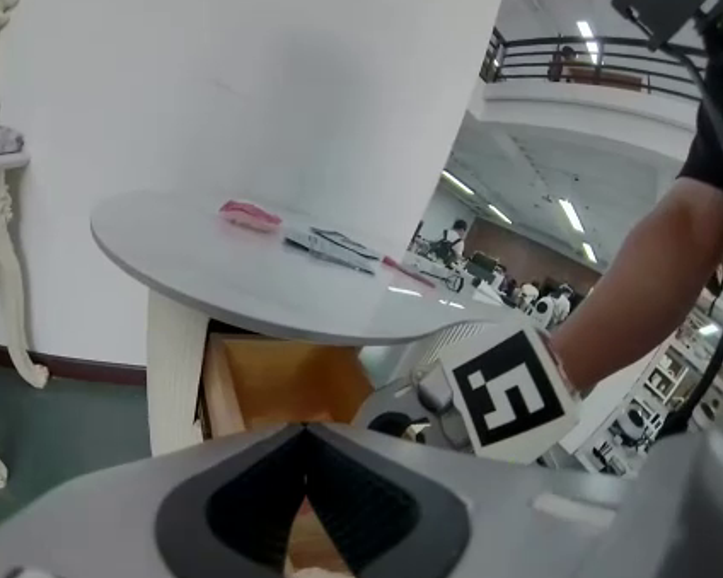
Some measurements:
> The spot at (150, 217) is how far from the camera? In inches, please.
9 inches
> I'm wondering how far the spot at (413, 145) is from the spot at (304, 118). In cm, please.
39 centimeters
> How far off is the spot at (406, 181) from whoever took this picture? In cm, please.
88 centimeters
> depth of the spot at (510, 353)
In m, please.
0.14 meters
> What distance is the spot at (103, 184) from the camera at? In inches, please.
16 inches
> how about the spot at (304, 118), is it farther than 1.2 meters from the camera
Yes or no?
No
